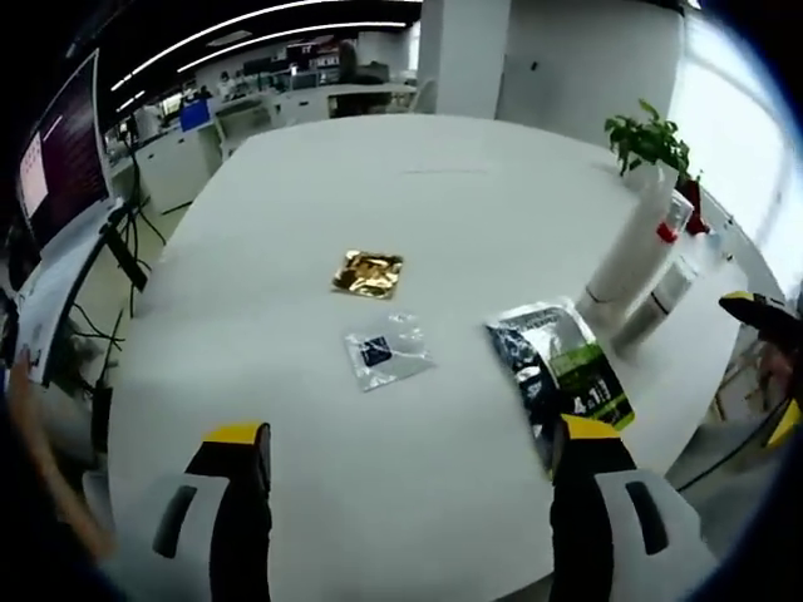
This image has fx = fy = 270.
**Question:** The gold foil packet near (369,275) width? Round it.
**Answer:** ~6 centimetres

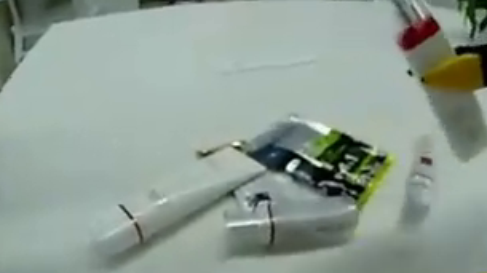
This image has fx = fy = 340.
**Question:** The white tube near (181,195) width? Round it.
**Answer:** ~4 centimetres

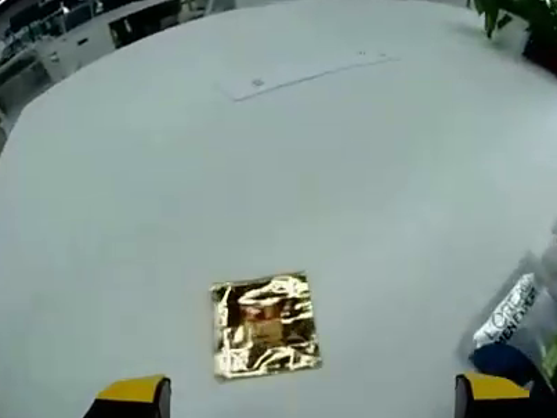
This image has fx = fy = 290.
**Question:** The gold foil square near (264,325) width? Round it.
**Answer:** ~6 centimetres

